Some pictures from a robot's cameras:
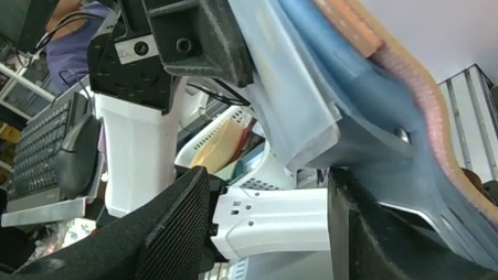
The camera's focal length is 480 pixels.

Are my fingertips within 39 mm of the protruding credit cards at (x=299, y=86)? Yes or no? no
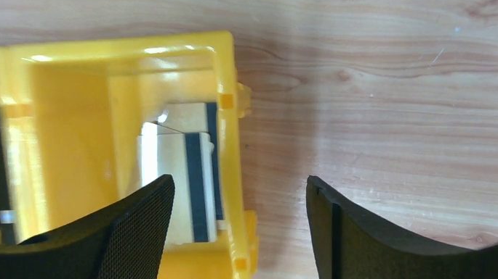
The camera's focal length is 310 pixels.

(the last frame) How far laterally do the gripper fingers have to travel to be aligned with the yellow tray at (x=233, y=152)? Looks like 4 mm to the left.
